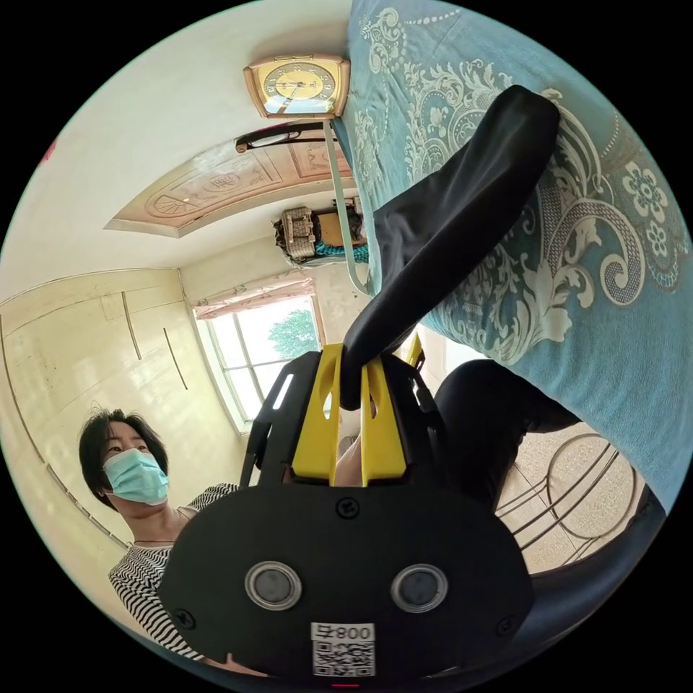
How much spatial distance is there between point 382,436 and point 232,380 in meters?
5.036

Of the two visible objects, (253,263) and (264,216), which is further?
(253,263)

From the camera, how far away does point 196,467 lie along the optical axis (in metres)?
2.822

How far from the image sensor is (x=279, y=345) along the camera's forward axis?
3968 millimetres

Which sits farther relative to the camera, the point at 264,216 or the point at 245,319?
the point at 245,319

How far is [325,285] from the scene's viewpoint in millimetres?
3379

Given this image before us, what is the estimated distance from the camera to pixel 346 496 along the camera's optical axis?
47 mm

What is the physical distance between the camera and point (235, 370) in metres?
4.201

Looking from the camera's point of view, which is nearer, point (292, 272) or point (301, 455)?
point (301, 455)

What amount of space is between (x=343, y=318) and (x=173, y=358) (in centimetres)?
327.4

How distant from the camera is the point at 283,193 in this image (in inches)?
72.14

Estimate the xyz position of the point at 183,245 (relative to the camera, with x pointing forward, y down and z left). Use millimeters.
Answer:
(2202, -1587, 2407)

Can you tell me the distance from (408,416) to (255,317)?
162.04 inches

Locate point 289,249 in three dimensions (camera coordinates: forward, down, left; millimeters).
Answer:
(2363, -1321, 703)

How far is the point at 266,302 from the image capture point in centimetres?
337.3

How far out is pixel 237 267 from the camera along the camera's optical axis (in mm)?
3236

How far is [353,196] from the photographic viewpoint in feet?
6.774

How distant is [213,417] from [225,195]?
13.424 ft

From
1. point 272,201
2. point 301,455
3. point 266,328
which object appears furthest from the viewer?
point 266,328

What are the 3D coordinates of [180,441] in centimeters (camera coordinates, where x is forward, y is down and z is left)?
(264.1, 156.8, 288.2)

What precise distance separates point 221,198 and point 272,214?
2.428 ft

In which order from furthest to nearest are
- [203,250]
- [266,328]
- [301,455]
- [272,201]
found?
1. [266,328]
2. [203,250]
3. [272,201]
4. [301,455]

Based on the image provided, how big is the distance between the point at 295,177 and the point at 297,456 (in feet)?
8.059
